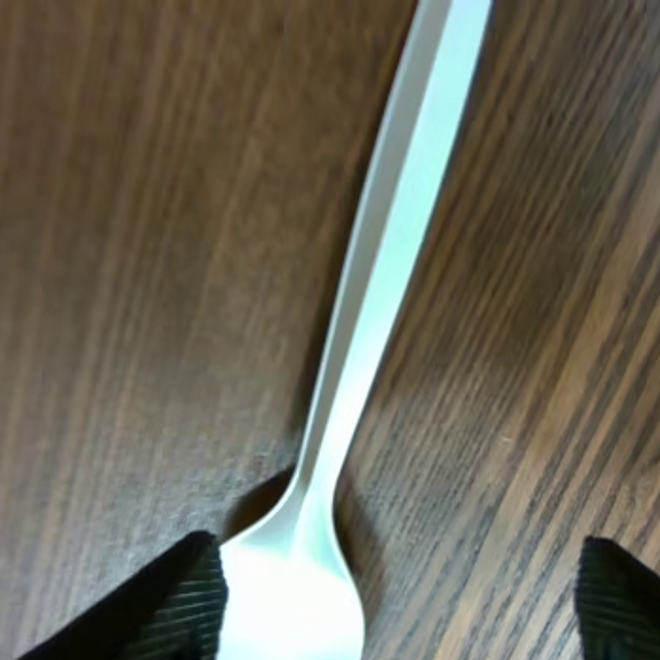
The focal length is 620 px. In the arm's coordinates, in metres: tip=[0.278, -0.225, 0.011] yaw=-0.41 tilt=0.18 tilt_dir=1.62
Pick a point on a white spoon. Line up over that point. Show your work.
White spoon: pixel (294, 613)
Spot straight below the gripper: (408, 489)
Gap right in the image ≈ -0.023 m
Gap up in the image ≈ -0.029 m
Image right, in the arm's axes = (cos(yaw), sin(yaw)) = (cos(-0.41), sin(-0.41)) = (0.917, -0.399)
Image up, in the arm's axes = (-sin(yaw), cos(yaw)) = (0.399, 0.917)
Move = gap right * image right + gap up * image up = -0.023 * (0.917, -0.399) + (-0.029) * (0.399, 0.917) = (-0.033, -0.017) m
Goal = tip + move = (0.278, -0.225) + (-0.033, -0.017) = (0.245, -0.242) m
Distance to move = sqrt((-0.033)^2 + (-0.017)^2) = 0.037 m
Lined up before the move (within 0.02 m)? 0.037 >= 0.02, so no
